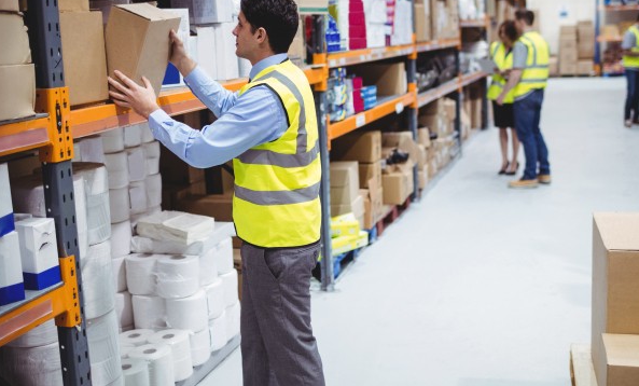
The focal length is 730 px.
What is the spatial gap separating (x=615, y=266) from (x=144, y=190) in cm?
225

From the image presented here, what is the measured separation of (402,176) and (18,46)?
447 cm

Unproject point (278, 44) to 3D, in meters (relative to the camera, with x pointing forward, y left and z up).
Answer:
(2.72, 0.15, 0.55)

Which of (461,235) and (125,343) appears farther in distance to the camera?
(461,235)

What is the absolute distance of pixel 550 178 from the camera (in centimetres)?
779

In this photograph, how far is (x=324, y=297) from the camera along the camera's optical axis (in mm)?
4703

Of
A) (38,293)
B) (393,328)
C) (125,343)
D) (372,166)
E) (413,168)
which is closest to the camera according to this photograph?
(38,293)

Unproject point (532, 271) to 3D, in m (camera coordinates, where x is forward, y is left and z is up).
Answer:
(5.04, -1.48, -0.54)

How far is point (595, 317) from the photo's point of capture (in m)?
2.83

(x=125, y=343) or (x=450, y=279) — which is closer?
(x=125, y=343)

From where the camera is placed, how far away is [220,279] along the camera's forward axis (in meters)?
3.69

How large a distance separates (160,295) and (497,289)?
2.28 metres

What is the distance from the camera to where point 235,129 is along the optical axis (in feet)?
8.26

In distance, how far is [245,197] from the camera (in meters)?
2.73

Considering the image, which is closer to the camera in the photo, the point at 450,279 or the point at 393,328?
the point at 393,328

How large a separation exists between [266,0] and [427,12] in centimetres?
499

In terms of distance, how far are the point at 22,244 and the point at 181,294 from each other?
1183 mm

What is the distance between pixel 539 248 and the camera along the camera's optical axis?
5.54m

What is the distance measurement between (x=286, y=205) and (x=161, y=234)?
1.03m

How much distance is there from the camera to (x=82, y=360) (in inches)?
102

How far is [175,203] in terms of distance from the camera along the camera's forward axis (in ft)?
14.9

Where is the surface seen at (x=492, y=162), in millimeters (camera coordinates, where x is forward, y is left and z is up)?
(9153, -2185, 387)

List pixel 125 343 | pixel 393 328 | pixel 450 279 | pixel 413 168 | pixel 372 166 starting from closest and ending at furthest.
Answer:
pixel 125 343
pixel 393 328
pixel 450 279
pixel 372 166
pixel 413 168
